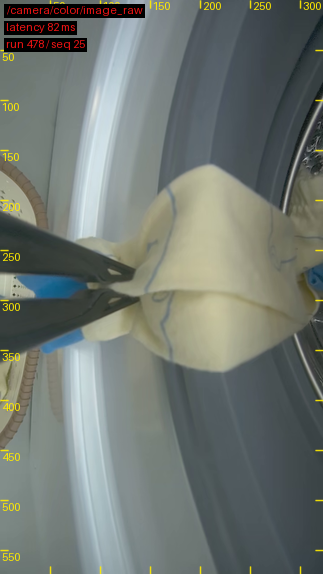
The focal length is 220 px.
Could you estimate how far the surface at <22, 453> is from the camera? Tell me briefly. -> It's about 33.6 centimetres away.
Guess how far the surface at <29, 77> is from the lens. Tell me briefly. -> Its depth is about 31.0 centimetres.
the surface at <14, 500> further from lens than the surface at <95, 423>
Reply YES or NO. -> YES.
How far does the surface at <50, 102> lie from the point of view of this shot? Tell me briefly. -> Maybe 32.6 centimetres.
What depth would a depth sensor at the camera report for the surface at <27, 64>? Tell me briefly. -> Close to 30.6 centimetres.
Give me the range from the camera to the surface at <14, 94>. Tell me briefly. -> Roughly 30.2 centimetres.
